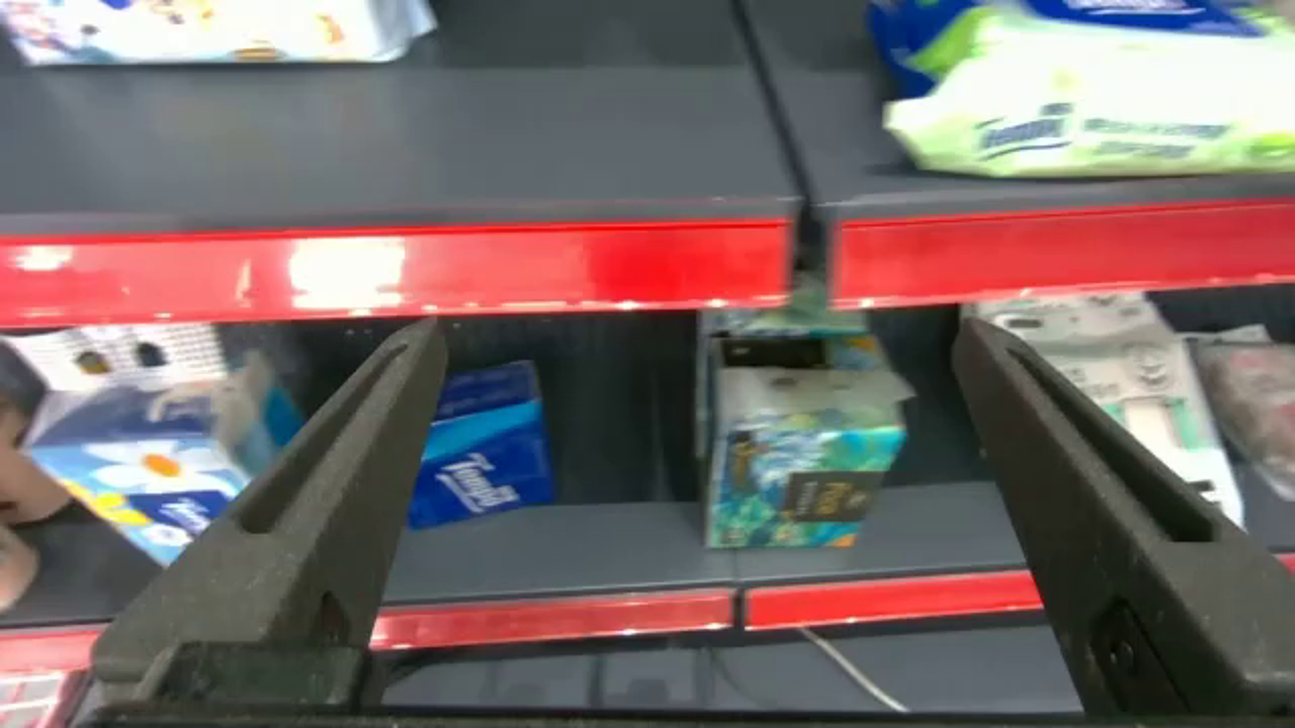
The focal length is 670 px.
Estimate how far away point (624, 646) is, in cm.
94.3
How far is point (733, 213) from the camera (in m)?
0.294
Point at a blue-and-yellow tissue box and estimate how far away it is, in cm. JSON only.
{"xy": [812, 393], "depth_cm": 48.9}
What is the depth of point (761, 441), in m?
0.488
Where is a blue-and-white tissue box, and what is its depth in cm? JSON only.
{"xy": [482, 474], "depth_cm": 60.2}
